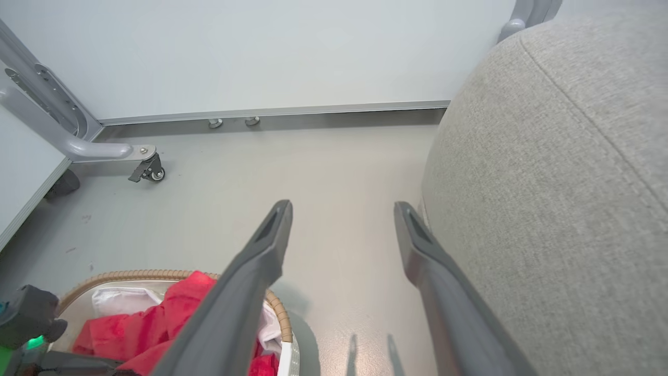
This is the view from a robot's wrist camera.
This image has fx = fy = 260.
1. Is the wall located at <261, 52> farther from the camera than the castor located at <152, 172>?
no
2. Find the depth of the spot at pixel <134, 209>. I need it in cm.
~55.2 cm
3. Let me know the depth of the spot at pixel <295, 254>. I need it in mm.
~451 mm
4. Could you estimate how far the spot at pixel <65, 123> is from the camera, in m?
~0.574 m
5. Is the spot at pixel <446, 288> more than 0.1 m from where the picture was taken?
no
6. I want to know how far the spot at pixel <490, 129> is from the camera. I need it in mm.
~197 mm
